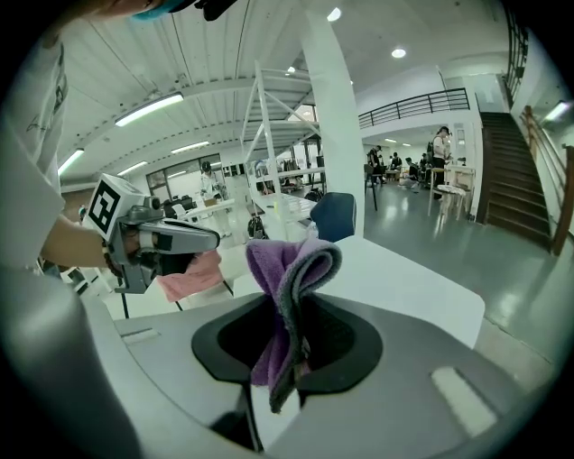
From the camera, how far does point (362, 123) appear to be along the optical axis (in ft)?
15.096

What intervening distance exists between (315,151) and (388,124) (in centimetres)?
308.1

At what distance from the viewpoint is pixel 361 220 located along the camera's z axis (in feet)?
3.730

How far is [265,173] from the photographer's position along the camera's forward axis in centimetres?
192.1

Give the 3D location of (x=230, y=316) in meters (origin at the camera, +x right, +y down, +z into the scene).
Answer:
(-0.033, 0.051, 0.069)

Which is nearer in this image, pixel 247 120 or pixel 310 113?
pixel 247 120

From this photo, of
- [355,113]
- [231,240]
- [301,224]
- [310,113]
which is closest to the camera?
[355,113]

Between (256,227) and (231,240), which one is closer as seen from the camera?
(256,227)

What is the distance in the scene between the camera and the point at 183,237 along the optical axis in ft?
0.500

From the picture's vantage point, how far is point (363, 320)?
2.38 inches

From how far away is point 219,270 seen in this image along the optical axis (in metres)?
1.117

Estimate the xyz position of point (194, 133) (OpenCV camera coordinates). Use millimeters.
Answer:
(-2657, -2716, 2968)

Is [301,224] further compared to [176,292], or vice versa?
[301,224]

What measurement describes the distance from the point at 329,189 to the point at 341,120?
1.800 feet

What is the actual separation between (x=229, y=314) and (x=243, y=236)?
252.1 centimetres

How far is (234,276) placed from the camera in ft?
5.242

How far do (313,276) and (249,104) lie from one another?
1.681 metres

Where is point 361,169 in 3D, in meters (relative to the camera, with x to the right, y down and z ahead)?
(0.591, -0.480, 0.947)

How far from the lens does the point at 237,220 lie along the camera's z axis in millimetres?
2503

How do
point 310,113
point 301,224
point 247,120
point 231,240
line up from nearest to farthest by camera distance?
point 247,120 < point 301,224 < point 231,240 < point 310,113

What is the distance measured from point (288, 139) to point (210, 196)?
1720mm

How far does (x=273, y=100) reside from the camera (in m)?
0.812

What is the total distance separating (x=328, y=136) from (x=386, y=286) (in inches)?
40.86
